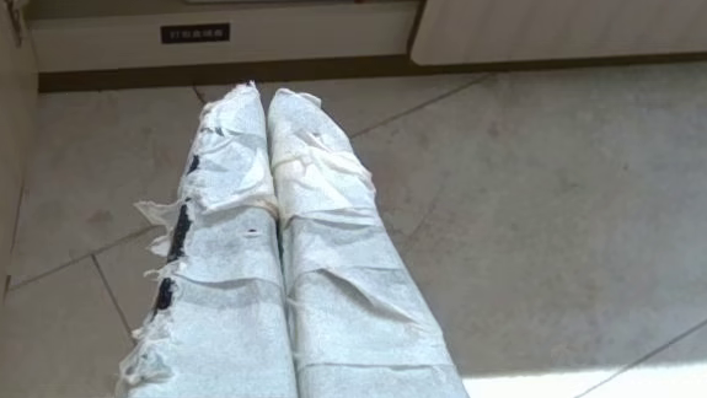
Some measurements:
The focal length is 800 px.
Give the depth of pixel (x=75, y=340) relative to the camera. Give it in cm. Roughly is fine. around 73 cm
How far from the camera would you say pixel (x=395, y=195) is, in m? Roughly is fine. around 0.87 m
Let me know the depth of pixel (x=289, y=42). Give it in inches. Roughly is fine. around 34 in
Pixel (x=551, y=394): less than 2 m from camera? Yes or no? yes
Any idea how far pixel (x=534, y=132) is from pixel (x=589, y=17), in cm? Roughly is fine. around 13 cm
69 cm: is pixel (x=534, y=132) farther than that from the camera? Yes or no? yes
